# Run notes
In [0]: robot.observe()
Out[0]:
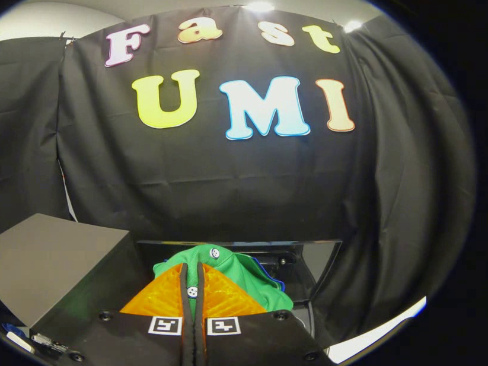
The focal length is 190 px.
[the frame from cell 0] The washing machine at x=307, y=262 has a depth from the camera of 29 cm.
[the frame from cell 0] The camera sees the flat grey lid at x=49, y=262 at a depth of 16 cm.
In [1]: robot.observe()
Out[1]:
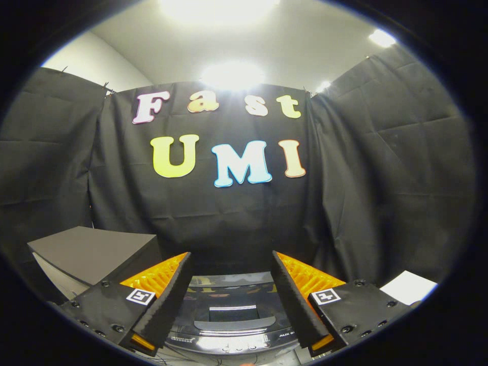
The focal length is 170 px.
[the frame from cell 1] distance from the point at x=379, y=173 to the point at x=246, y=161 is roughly 80 cm
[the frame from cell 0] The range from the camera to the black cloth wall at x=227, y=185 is 82 cm.
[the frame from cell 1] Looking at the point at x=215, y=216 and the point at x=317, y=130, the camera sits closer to the point at x=215, y=216.
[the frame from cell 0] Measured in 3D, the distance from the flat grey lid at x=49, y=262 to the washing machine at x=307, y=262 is 43 cm.
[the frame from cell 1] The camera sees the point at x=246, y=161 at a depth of 101 cm.
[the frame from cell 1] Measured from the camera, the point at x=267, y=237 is 98 cm away.
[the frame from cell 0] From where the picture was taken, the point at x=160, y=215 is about 86 cm away.
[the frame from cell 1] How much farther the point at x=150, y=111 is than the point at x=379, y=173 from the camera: 29 cm.
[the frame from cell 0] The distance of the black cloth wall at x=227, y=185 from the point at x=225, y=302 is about 74 cm.
